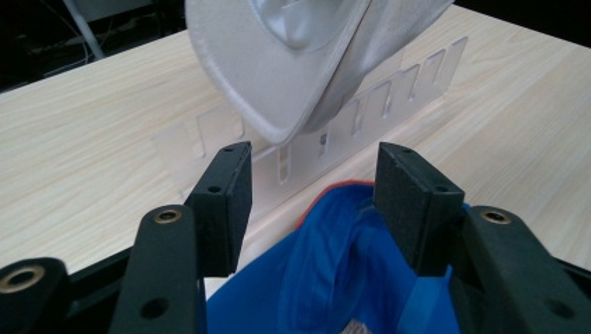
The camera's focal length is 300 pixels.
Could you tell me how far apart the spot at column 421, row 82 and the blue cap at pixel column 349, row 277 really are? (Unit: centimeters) 20.0 cm
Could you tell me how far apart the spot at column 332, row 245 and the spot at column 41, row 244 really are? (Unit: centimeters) 22.8 cm
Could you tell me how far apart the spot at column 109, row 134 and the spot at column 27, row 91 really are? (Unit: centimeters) 15.5 cm
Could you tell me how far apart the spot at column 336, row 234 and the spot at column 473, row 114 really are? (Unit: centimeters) 23.5 cm
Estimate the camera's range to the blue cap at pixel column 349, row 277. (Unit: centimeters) 19.2 cm
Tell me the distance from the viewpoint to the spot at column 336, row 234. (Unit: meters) 0.191 m
